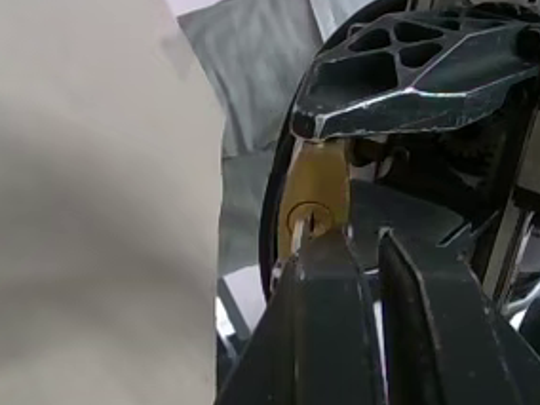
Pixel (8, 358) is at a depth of 8.1 inches.
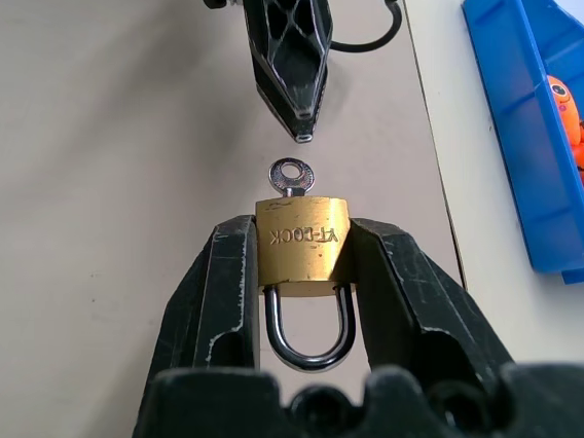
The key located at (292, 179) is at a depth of 4.6 inches.
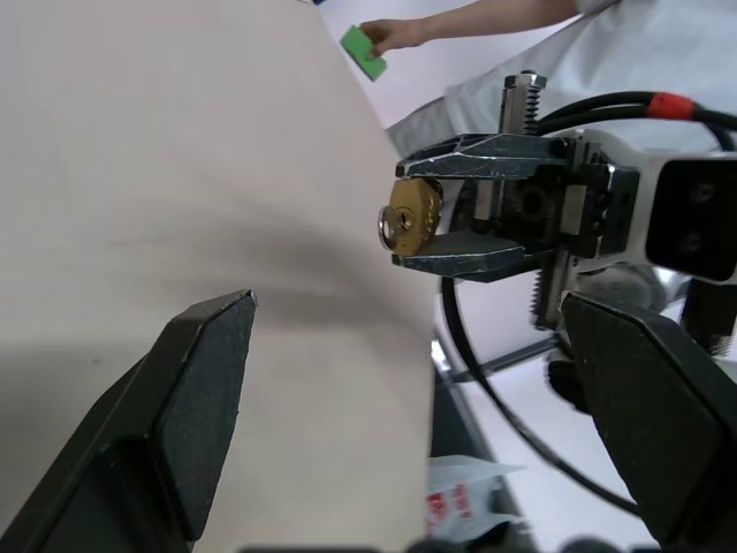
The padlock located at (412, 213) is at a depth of 5.4 inches.
